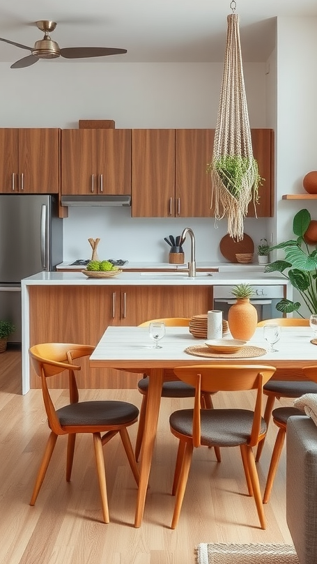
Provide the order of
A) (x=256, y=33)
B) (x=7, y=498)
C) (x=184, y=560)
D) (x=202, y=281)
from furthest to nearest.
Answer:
(x=256, y=33), (x=202, y=281), (x=7, y=498), (x=184, y=560)

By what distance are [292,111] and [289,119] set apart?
0.07m

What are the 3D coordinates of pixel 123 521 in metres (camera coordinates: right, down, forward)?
(-0.15, 1.05, 2.94)

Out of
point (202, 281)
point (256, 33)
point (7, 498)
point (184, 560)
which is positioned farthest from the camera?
point (256, 33)

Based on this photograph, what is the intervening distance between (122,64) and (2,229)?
2.21 meters

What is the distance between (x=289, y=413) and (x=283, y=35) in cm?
384

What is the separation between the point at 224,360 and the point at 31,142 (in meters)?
4.47

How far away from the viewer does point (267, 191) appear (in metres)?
6.45

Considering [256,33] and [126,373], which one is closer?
[126,373]

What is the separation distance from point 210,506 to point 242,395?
2053mm

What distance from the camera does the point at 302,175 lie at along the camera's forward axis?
19.2ft

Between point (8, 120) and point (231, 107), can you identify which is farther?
point (8, 120)

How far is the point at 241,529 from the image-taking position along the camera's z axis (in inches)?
112

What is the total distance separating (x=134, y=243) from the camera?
7246 millimetres

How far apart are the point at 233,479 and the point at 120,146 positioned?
13.4ft

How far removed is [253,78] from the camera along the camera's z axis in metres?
7.11

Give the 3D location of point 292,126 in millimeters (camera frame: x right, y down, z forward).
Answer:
(1175, -1366, 5831)

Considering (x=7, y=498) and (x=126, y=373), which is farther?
(x=126, y=373)

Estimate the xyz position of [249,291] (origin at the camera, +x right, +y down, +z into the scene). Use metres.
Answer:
(0.45, 0.05, 3.32)

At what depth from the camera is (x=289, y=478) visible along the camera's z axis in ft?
7.92

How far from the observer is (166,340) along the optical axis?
3.37 metres

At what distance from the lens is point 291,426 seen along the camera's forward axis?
243 centimetres

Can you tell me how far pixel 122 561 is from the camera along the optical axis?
8.44 feet
